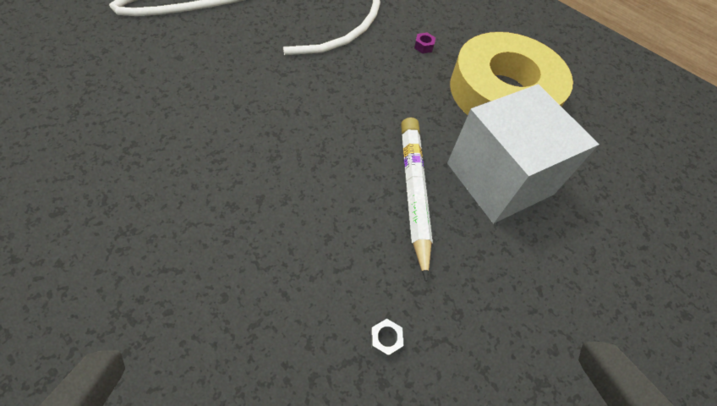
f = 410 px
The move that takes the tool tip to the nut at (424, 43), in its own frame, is 0.051 metres to the right, 0.054 metres up and 0.232 metres forward.
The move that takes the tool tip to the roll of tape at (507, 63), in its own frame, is 0.103 metres to the right, 0.042 metres up and 0.216 metres forward.
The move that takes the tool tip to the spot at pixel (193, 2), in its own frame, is 0.109 metres to the left, 0.080 metres up and 0.253 metres forward.
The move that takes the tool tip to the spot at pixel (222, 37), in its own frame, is 0.086 metres to the left, 0.058 metres up and 0.233 metres forward.
